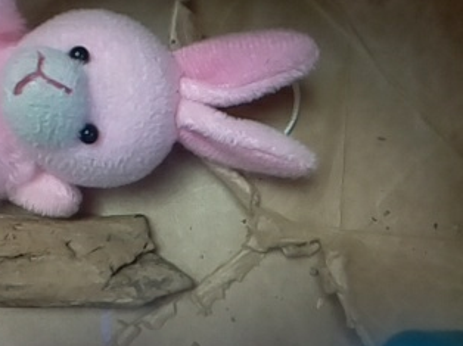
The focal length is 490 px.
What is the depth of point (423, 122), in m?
0.13
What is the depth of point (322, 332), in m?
0.12
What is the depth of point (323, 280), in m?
0.12
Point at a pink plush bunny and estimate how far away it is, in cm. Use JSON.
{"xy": [39, 119], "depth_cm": 8.7}
